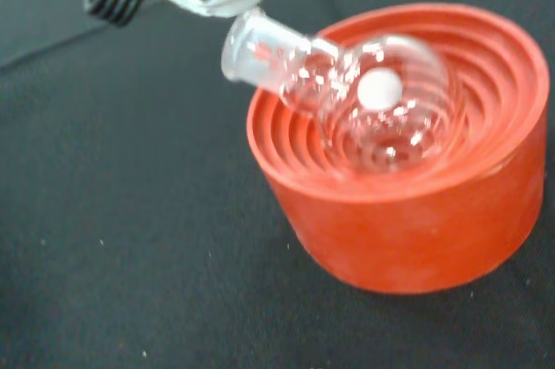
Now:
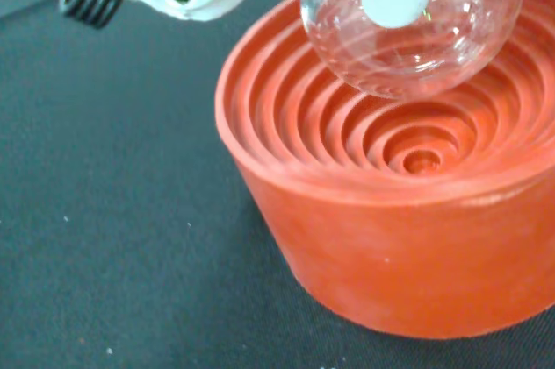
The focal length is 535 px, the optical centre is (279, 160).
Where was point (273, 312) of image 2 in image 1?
[277, 323]
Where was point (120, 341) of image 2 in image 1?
[153, 346]
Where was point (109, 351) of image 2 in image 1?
[144, 353]
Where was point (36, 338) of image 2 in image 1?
[83, 344]
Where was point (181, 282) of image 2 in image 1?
[201, 298]
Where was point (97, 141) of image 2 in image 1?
[125, 173]
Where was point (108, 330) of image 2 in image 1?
[143, 337]
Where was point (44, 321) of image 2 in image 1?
[89, 329]
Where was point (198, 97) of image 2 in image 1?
[212, 135]
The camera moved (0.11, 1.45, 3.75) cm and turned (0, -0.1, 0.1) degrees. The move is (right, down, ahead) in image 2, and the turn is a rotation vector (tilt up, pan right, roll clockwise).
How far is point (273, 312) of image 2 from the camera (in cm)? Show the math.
In image 1: (277, 323)
Lens distortion: small
With the camera's turn undone = (277, 323) rotated by (0, 0.1, -0.1) degrees = (278, 323)
Disparity in y = 323 - 312 = 11 px
Pixels from centre = 323 - 160 = 163 px
Depth = (focal length * move down - pixels from centre * move ahead) / disparity = (535 * 1.45 - 163 * 3.75) / 11 = (775.75 - 611.25) / 11 = 164.5 / 11 = 15.0 cm
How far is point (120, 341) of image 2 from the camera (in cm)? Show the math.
In image 1: (153, 346)
Lens distortion: small
With the camera's turn undone = (153, 346) rotated by (0, 0.1, -0.1) degrees = (154, 346)
Disparity in x = 154 - 120 = 34 px
Pixels from centre = 154 - 279 = -125 px
Depth = (focal length * move right - pixels from centre * move ahead) / disparity = (535 * 0.11 - (-125) * 3.75) / 34 = (58.85 - (-468.75)) / 34 = 527.6 / 34 = 15.5 cm
